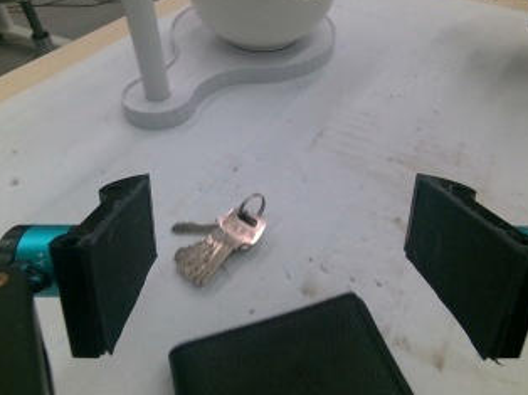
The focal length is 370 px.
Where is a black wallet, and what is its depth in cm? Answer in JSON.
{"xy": [311, 352], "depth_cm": 15.9}
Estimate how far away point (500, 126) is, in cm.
29.3
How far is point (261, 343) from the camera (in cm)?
16.1
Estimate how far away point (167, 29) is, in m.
0.38
